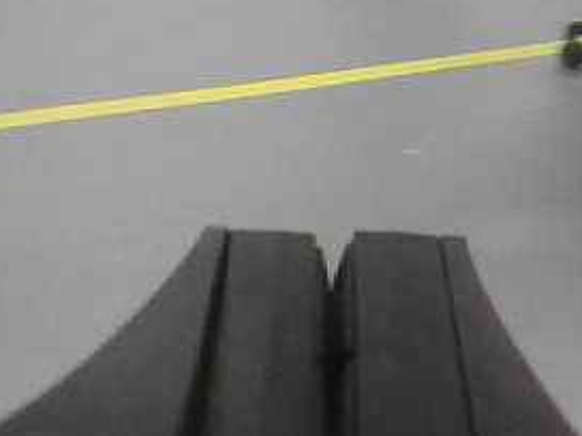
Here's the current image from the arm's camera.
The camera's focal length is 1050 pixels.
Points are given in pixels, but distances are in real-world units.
The distance of pixel 482,125 from pixel 384,268 is about 2.00 metres.
The distance of pixel 578,45 from pixel 281,285 is about 2.32 metres.
The distance of pixel 476,201 from pixel 456,18 is about 0.86 metres.
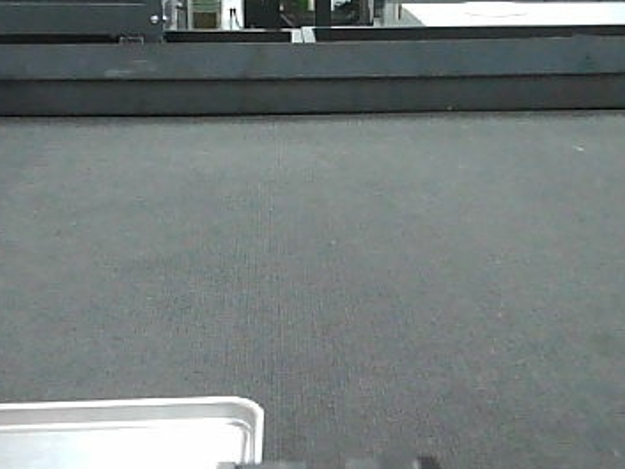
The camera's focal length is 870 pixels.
The distance of pixel 471,338 from pixel 624,188 is about 0.33 metres.
The distance of pixel 275,418 from pixel 411,434 is about 0.06 metres.
The distance of pixel 501,356 from pixel 69,20 is about 1.45 metres.
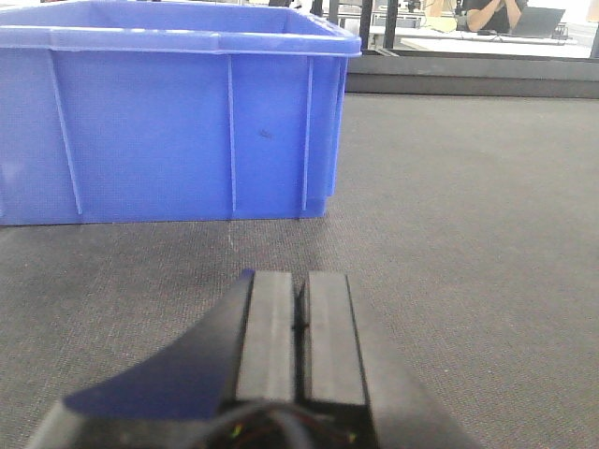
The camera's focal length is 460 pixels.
The distance of pixel 157,243 from pixel 100,108 is about 0.12 metres.
The distance of pixel 535,219 from pixel 211,354 is about 0.49 metres.
The distance of pixel 252,99 from pixel 234,204 is about 0.10 metres.
